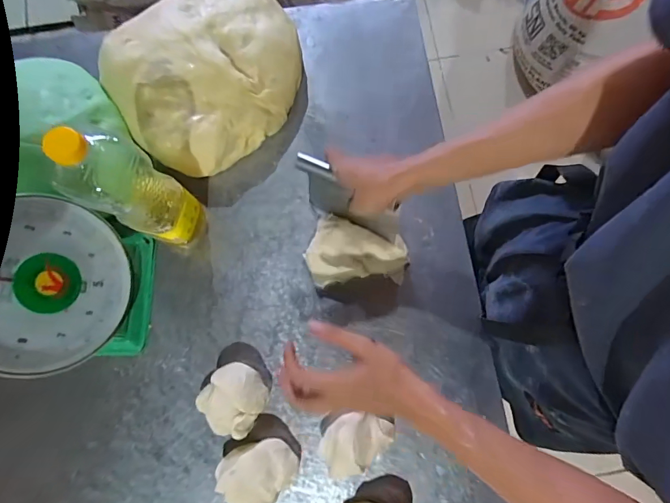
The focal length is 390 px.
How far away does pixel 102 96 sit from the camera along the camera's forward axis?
0.544 m

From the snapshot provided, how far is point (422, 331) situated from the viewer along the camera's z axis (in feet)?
1.830

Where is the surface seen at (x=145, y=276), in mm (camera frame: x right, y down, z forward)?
(-272, 35, 556)

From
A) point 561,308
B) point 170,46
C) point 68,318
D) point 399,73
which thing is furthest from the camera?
point 399,73

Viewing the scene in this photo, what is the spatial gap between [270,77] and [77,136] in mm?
288

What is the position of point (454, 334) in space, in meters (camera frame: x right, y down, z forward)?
(0.171, 0.119, 0.557)

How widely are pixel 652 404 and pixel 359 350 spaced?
233mm

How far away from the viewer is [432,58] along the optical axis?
148.7cm

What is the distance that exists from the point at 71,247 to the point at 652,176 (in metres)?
0.584

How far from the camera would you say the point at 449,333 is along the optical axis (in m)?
0.557

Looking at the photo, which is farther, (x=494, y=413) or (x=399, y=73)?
(x=399, y=73)

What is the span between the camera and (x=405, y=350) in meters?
0.553

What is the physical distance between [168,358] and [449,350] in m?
0.398

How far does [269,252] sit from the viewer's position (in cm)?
57.6

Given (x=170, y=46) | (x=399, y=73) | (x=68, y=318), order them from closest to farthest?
(x=68, y=318) → (x=170, y=46) → (x=399, y=73)

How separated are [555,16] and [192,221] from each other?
1294mm

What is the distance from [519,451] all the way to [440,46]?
151.7cm

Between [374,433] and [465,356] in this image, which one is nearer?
[374,433]

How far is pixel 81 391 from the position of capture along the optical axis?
52.0 cm

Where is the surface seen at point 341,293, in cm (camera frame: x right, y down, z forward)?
(0.9, 6.1, 56.2)

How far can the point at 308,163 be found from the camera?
507 mm

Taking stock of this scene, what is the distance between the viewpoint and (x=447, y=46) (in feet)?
4.917

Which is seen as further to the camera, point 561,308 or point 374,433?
point 374,433
